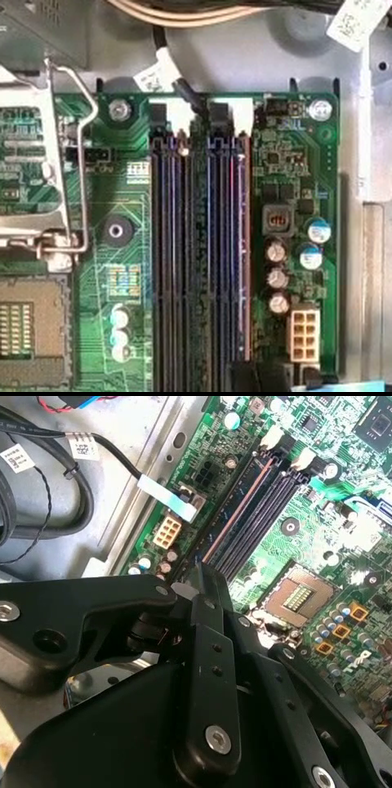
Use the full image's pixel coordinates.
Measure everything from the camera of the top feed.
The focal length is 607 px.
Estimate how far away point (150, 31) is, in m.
0.23
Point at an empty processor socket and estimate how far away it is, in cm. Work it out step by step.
Location: (11, 331)
Opposite edges: (15, 279), (15, 385)
Span in the image = 385 - 279 = 106 px
Physical span: about 3.9 cm
Depth = focal length * physical span / span in the image = 607 * 3.9 / 106 = 22.3 cm
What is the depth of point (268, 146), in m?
0.22
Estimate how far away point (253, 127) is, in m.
0.22
